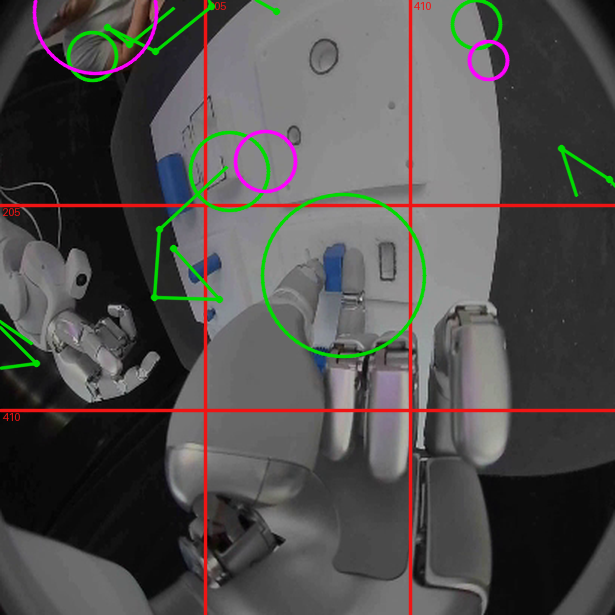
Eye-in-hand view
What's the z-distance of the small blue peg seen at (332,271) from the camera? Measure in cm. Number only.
13.9
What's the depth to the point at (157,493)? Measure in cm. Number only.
64.8
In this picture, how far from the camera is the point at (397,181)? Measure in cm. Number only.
11.1
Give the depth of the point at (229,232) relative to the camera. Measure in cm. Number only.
20.2
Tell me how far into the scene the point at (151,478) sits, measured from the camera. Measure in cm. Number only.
68.8
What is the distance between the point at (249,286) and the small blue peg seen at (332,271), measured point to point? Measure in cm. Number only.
12.4
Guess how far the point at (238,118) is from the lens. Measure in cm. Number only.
15.0
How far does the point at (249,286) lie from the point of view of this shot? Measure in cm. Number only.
23.0
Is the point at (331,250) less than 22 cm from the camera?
Yes.
